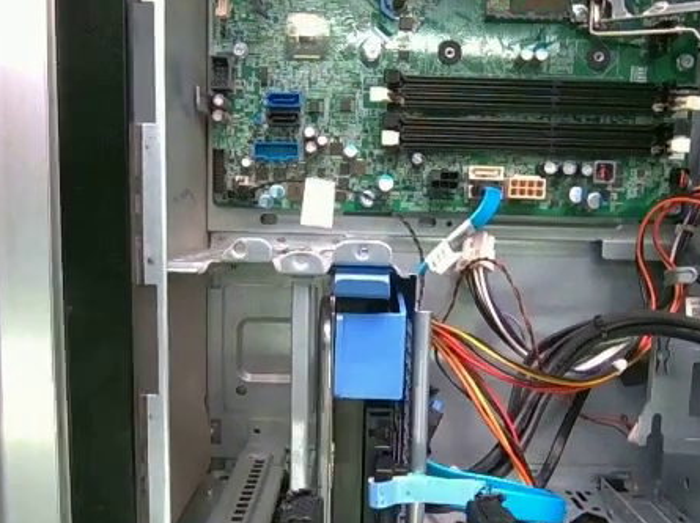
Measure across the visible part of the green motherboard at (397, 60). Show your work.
Real size: about 24.2 cm
Edges: (211, 56), (693, 67)
Size in pixels = sqrt((693 - 211)^2 + (67 - 56)^2) = 482 px
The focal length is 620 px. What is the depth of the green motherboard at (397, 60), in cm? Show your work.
Depth = focal length * real size / size in pixels = 620 * 24.2 / 482 = 31.1 cm
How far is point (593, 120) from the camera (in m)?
0.314
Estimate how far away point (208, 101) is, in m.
0.312
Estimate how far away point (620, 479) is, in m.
0.352
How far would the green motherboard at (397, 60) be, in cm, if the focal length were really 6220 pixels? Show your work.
Depth = focal length * real size / size in pixels = 6220 * 24.2 / 482 = 312.3 cm
